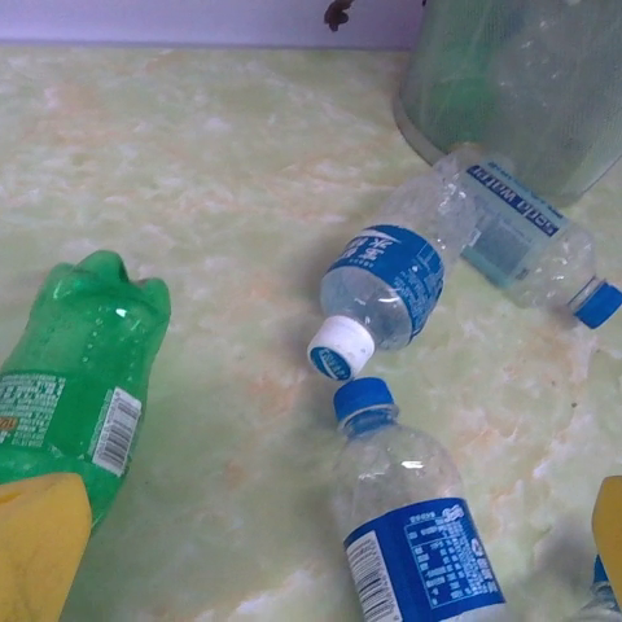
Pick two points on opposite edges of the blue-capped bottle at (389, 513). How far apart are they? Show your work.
True size: about 5.5 cm
Endpoints: (340, 530), (462, 490)
Size in the image = sqrt((462 - 340)^2 + (530 - 490)^2) = 128 px
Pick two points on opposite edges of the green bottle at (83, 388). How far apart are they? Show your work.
True size: about 5.5 cm
Endpoints: (6, 363), (145, 409)
Size in the image = sqrt((145 - 6)^2 + (409 - 363)^2) = 146 px
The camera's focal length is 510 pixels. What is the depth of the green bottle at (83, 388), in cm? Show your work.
Depth = focal length * true size / size in the image = 510 * 5.5 / 146 = 19.2 cm
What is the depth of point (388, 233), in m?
0.291
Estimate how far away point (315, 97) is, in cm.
47.7
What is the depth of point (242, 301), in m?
0.311
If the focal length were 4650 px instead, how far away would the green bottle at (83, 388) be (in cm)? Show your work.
Depth = focal length * true size / size in the image = 4650 * 5.5 / 146 = 175.2 cm
